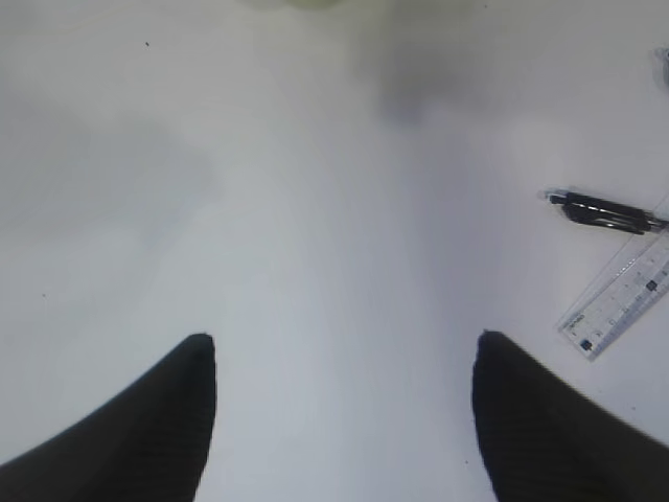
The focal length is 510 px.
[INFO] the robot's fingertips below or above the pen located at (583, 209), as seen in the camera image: below
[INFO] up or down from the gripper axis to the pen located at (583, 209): down
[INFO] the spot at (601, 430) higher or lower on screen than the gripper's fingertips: lower
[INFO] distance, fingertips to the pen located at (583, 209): 0.230 m
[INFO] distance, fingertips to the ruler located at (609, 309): 0.244 m
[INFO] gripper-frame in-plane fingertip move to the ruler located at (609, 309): right by 0.158 m, down by 0.077 m
